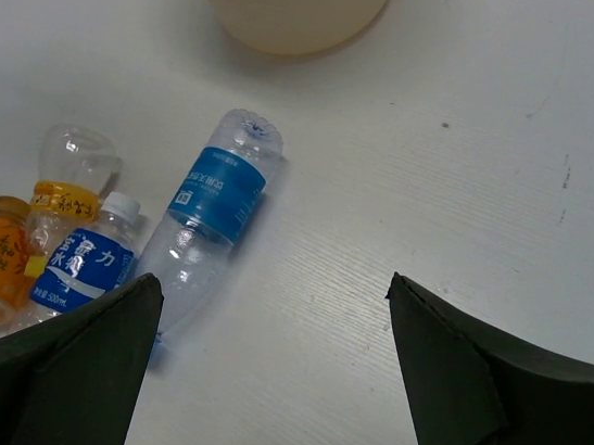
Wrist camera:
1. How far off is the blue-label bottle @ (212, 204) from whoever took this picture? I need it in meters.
About 0.343 m from the camera.
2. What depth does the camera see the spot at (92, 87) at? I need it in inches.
It's roughly 19.6 in from the lens.
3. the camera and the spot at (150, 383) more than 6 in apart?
Yes.
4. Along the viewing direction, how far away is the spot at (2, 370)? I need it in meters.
Somewhere near 0.068 m.
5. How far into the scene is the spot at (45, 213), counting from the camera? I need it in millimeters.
I'd estimate 379 mm.
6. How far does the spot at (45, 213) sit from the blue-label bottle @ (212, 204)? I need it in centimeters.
It's about 16.3 cm.
